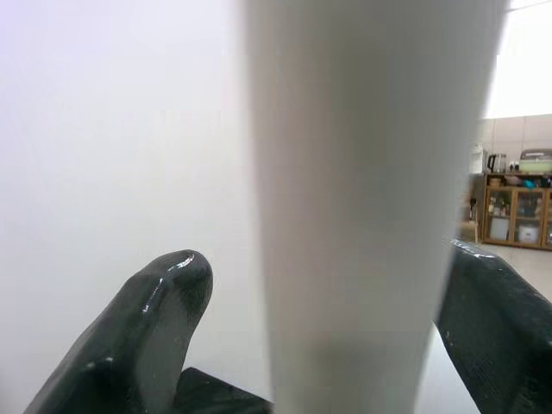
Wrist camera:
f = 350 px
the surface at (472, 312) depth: 7.5 cm
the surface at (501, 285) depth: 6.9 cm
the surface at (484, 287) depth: 7.2 cm
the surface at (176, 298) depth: 7.7 cm
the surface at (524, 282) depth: 7.5 cm
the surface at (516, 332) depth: 6.2 cm
